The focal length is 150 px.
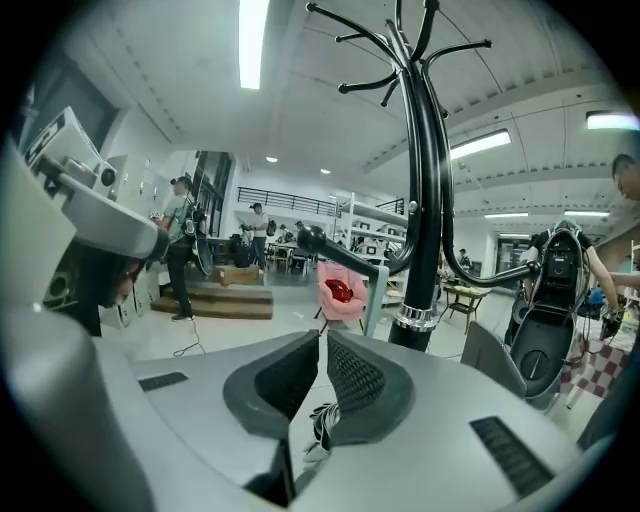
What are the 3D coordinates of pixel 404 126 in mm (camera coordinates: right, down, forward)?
(1146, -1817, 1563)

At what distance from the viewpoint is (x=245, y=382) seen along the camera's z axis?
5.1cm

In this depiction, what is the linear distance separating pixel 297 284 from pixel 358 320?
1.99 meters

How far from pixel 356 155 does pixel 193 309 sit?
375.0 centimetres

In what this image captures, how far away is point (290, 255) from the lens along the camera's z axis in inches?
200.28

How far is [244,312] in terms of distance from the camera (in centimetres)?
198.3

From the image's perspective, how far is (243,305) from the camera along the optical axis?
209.7 centimetres

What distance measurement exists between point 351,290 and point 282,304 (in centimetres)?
129.7

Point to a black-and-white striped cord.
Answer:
(321, 422)

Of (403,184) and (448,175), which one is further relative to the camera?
(403,184)

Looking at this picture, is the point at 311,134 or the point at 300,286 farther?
the point at 300,286

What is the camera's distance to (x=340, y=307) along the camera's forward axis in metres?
1.73

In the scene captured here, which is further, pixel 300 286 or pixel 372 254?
pixel 300 286

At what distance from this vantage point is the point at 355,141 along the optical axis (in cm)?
213.1

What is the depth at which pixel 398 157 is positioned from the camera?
6.865 ft

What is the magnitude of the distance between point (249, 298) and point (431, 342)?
2.73 metres

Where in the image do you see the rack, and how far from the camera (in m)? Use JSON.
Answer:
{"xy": [426, 201], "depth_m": 0.137}

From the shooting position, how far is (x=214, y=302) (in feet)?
6.47

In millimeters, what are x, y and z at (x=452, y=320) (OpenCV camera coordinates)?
(2378, 1179, 2128)
